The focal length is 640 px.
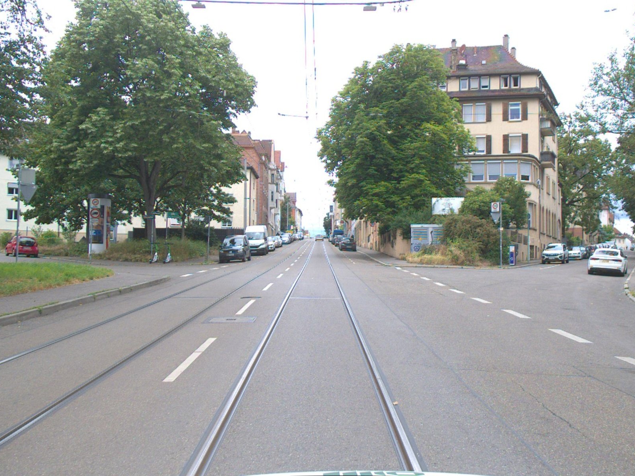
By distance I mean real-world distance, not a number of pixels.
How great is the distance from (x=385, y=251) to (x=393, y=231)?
5.72m

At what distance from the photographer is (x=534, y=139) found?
213 feet

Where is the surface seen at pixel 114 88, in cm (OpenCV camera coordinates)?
(-1212, -856, 3879)

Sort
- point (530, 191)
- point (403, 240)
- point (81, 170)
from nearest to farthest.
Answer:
point (81, 170), point (403, 240), point (530, 191)

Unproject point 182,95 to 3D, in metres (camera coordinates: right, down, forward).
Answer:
(-7.45, -7.52, 35.71)

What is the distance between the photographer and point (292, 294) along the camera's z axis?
17.9 m

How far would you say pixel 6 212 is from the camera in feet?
246

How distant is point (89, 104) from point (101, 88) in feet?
4.65

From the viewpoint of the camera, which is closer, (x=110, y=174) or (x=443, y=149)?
(x=110, y=174)

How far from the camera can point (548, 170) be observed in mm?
71487

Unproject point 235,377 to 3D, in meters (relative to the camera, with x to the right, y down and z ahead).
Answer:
(-0.89, 1.46, 7.10)

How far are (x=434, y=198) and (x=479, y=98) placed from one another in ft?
72.5

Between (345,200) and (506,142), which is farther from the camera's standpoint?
(506,142)

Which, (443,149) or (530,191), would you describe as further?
(530,191)

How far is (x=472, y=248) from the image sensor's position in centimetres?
4085

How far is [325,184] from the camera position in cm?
5976

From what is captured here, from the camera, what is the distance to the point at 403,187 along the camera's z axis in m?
50.8

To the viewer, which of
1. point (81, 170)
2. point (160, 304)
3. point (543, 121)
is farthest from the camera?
point (543, 121)

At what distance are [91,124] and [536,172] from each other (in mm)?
45064

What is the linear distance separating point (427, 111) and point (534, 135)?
1739 centimetres

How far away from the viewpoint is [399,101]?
5225 centimetres

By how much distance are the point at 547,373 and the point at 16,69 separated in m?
13.6

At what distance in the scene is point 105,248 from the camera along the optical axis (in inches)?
1748
